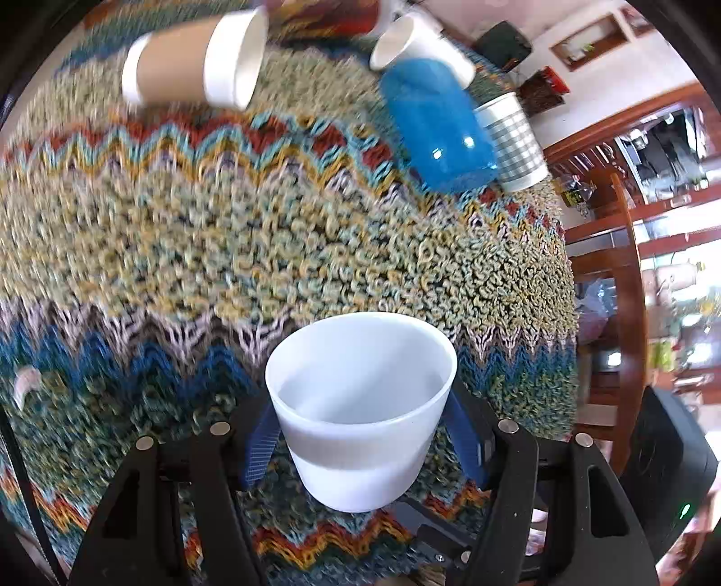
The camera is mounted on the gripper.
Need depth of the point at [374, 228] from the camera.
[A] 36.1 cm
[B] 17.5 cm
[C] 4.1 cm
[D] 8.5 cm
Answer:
[B]
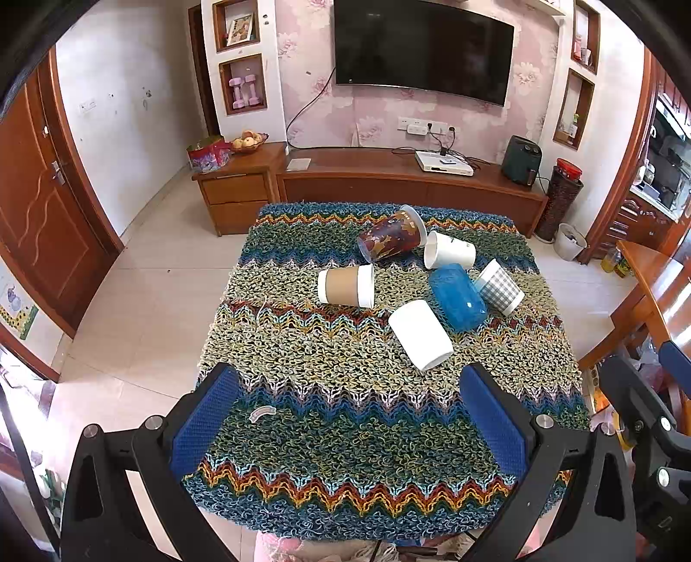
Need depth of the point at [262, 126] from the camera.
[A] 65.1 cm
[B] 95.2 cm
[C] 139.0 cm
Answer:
[C]
